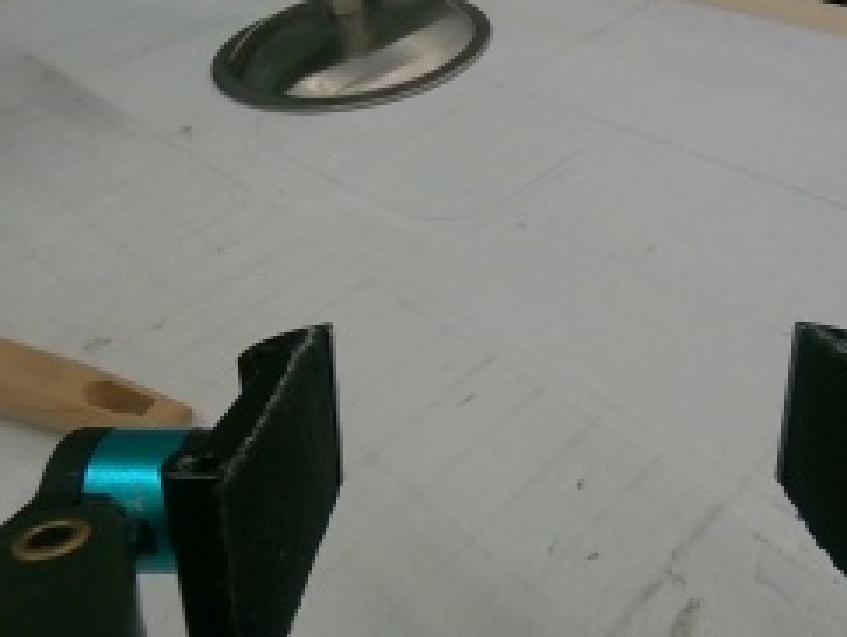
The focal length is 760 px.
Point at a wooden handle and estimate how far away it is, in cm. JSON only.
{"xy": [5, 376], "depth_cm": 21.6}
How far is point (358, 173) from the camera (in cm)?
31.0
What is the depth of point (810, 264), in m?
0.24
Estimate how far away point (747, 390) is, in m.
0.21
